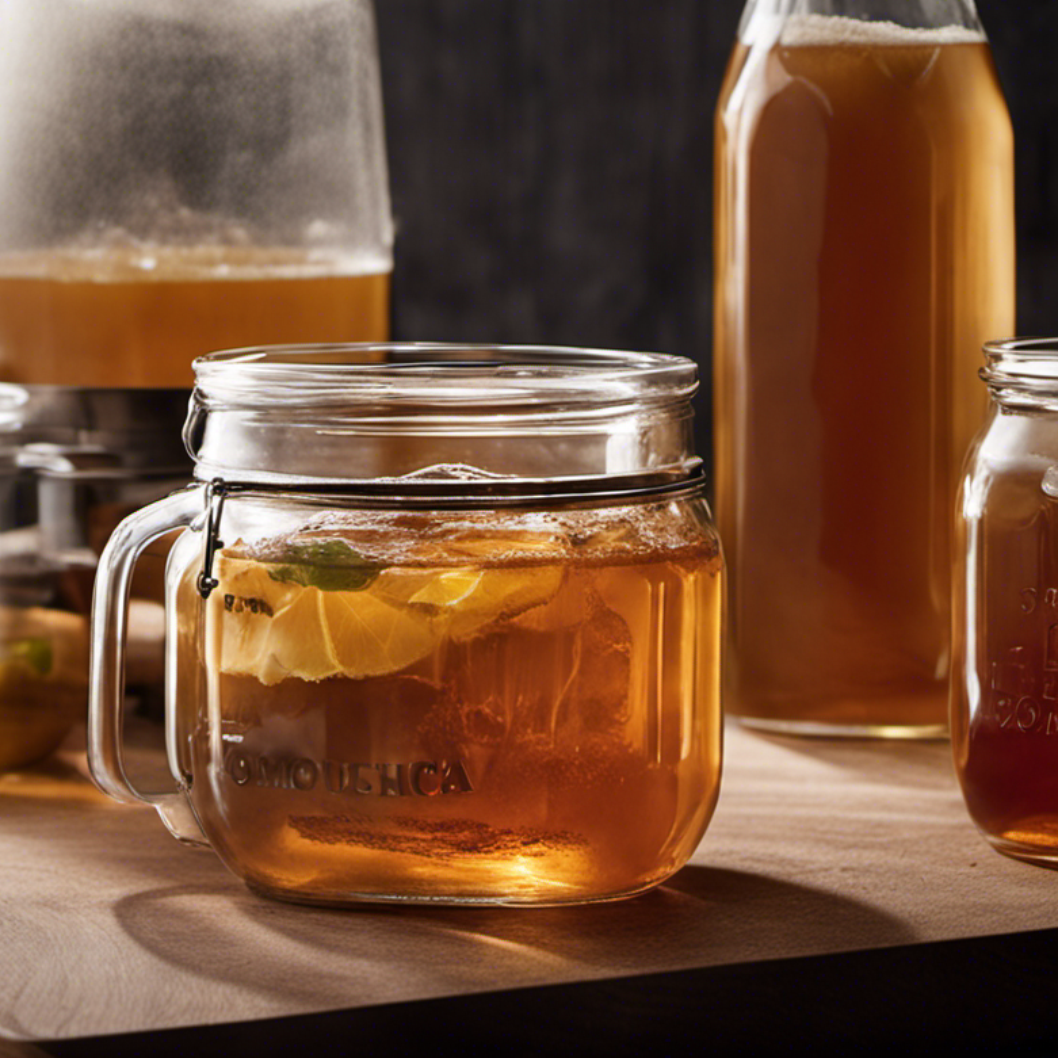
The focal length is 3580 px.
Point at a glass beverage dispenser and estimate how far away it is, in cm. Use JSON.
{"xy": [134, 96], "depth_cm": 92.4}
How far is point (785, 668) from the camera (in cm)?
92.1
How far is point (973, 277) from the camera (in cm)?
90.4
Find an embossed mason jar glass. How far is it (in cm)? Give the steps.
Location: (434, 622)
Edges: (95, 645), (717, 606)
Span in pixels = sqrt((717 - 95)^2 + (645 - 606)^2) = 623 px
True span: about 13.2 cm
Depth = focal length * true span / span in pixels = 3580 * 13.2 / 623 = 75.9 cm
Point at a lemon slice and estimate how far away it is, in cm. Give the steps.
Location: (362, 618)
Edges: (221, 636), (556, 591)
Span in pixels = sqrt((556 - 221)^2 + (636 - 591)^2) = 338 px
True span: about 7.1 cm
Depth = focal length * true span / span in pixels = 3580 * 7.1 / 338 = 75.2 cm
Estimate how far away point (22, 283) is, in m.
0.93
